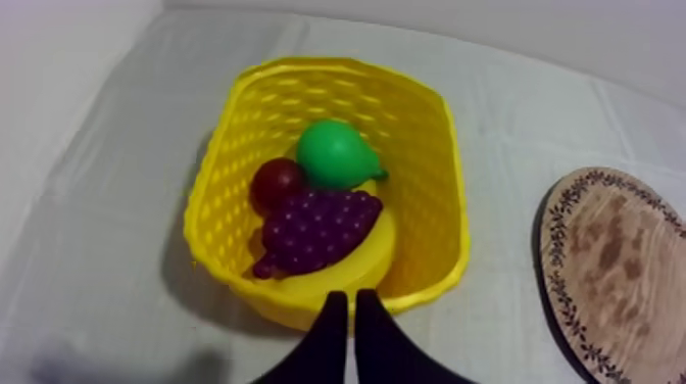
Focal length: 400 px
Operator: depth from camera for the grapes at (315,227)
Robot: That's 30.9cm.
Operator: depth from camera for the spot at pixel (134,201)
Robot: That's 35.6cm.
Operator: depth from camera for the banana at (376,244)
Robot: That's 32.0cm.
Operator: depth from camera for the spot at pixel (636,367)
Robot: That's 27.8cm.
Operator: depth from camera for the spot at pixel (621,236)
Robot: That's 36.2cm.
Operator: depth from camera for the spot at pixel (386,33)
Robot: That's 54.5cm.
